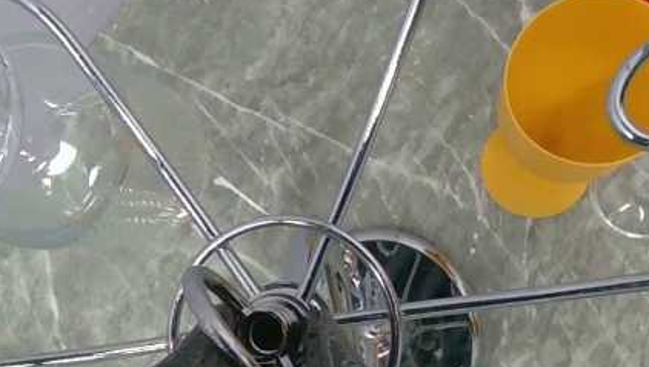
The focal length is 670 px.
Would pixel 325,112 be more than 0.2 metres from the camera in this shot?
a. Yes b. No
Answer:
a. Yes
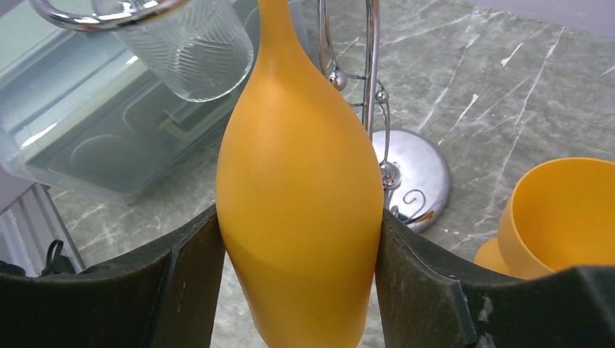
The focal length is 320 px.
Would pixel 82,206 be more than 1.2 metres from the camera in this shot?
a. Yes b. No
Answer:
b. No
